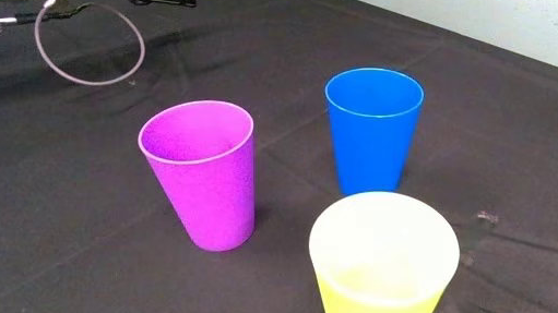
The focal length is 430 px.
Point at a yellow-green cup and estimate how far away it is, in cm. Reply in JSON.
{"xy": [383, 249], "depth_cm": 21.9}
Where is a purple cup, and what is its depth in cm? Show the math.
Pixel: (197, 144)
Edge pixels: (194, 102), (198, 246)
Size in the image = √((198 − 194)² + (246 − 102)²) = 144 px
Actual size ≈ 9.2 cm
Depth = focal length × actual size ÷ size in the image = 430 × 9.2 ÷ 144 = 27.5 cm
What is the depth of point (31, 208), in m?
0.31
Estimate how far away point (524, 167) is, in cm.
35.7
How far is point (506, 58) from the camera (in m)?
0.50
